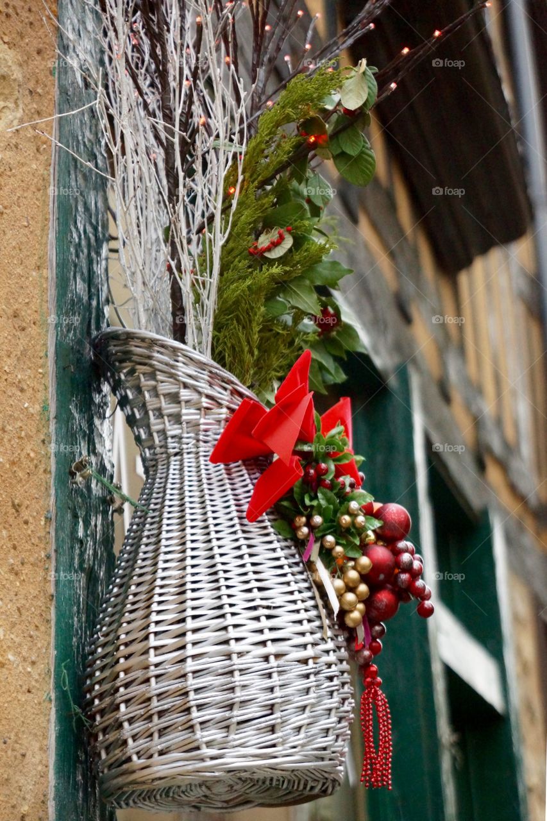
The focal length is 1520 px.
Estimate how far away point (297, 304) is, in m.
1.640
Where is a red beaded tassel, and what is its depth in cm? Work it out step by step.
Position in the image: (385, 747)
Edges: (372, 665), (377, 786)
Apparent size = sqrt((377 - 372)^2 + (786 - 665)^2) = 121 px
True size: about 11.3 cm
Depth = focal length * true size / apparent size = 1520 * 11.3 / 121 = 142.0 cm
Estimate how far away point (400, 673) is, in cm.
217.8
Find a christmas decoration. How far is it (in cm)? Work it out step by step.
Position in the image: (333, 528)
Edges: (280, 387), (388, 785)
Apparent size = sqrt((388 - 280)^2 + (785 - 387)^2) = 412 px
True size: about 38.6 cm
Depth = focal length * true size / apparent size = 1520 * 38.6 / 412 = 142.4 cm
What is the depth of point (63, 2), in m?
1.603
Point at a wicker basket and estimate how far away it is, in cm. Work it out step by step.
Position in the image: (208, 614)
Edges: (158, 338), (237, 808)
Apparent size = sqrt((237 - 158)^2 + (808 - 338)^2) = 477 px
True size: about 42.5 cm
Depth = focal length * true size / apparent size = 1520 * 42.5 / 477 = 135.4 cm
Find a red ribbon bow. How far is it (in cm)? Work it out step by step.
Position in the image: (281, 436)
Edges: (246, 515), (310, 352)
Apparent size = sqrt((310 - 246)^2 + (515 - 352)^2) = 175 px
True size: about 16.3 cm
Depth = focal length * true size / apparent size = 1520 * 16.3 / 175 = 141.6 cm
